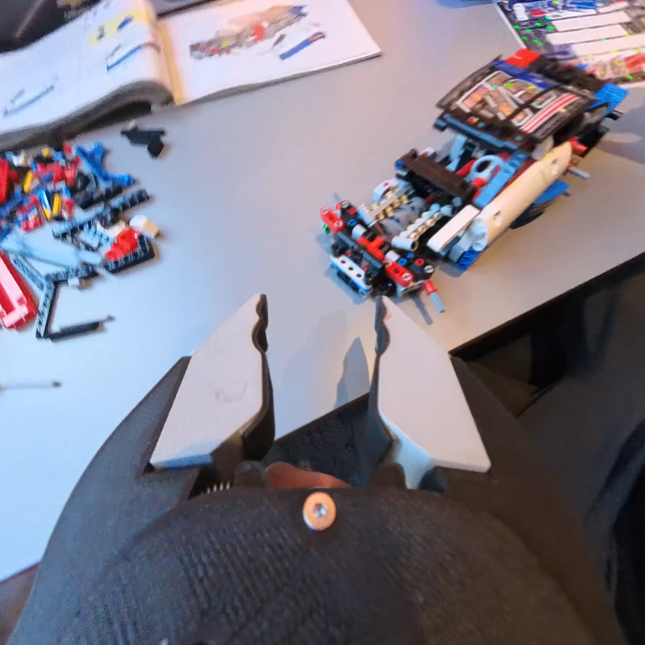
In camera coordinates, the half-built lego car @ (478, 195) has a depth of 17.3 centimetres.
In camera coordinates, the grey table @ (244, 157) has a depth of 27.0 centimetres.
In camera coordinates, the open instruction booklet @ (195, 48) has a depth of 33.4 centimetres.
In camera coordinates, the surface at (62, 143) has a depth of 28.7 centimetres.
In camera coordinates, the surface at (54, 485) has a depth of 16.9 centimetres.
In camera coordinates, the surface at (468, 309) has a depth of 19.8 centimetres.
